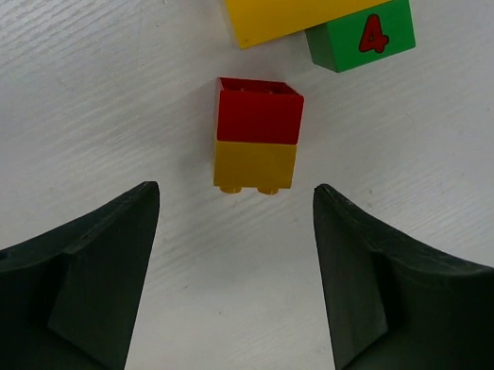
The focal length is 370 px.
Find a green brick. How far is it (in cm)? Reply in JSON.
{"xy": [335, 42], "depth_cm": 13.2}
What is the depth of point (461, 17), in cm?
16.6
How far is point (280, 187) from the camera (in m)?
0.149
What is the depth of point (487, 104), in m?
0.182
